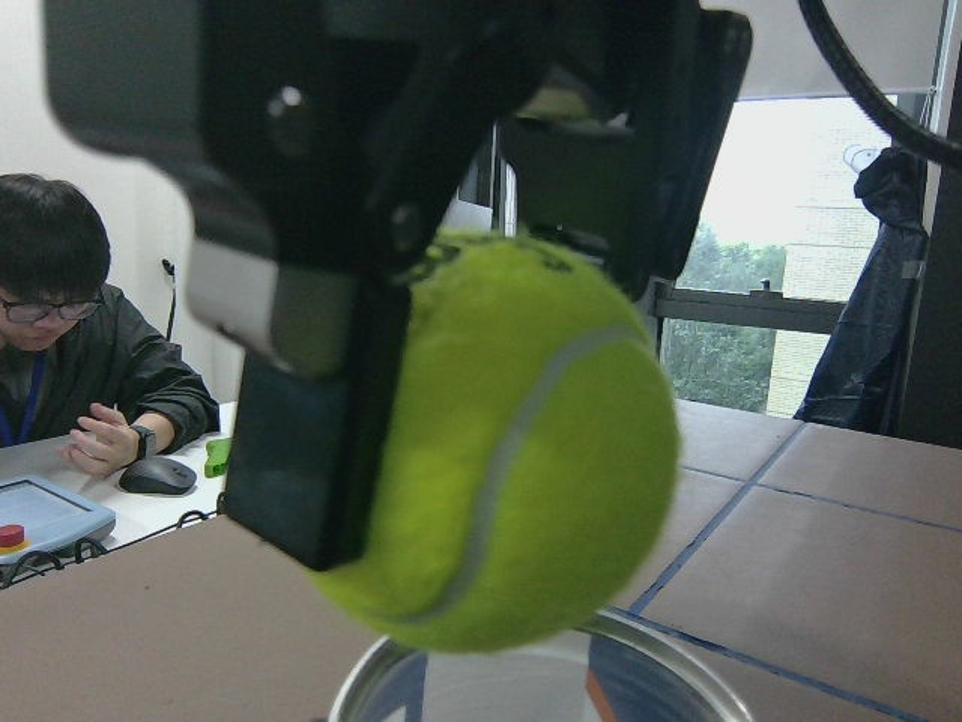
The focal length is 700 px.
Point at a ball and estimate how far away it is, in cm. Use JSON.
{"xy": [526, 482], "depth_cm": 11.8}
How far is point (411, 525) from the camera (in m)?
0.117
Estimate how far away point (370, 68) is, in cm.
9.5
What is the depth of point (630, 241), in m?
0.178
